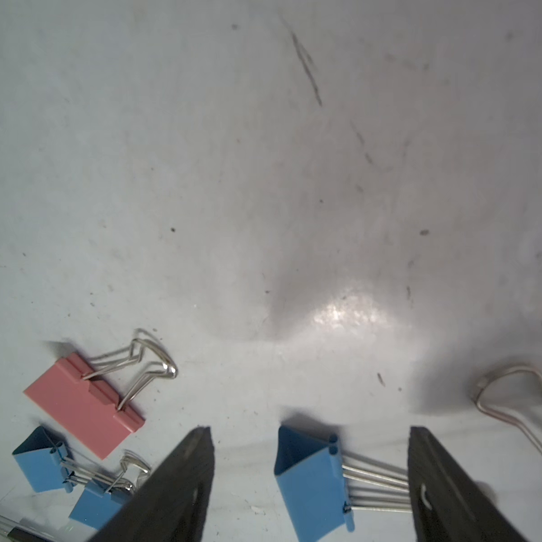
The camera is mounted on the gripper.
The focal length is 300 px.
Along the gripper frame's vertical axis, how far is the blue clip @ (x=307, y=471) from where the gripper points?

2.7 centimeters down

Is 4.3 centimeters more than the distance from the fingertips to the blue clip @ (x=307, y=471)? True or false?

True

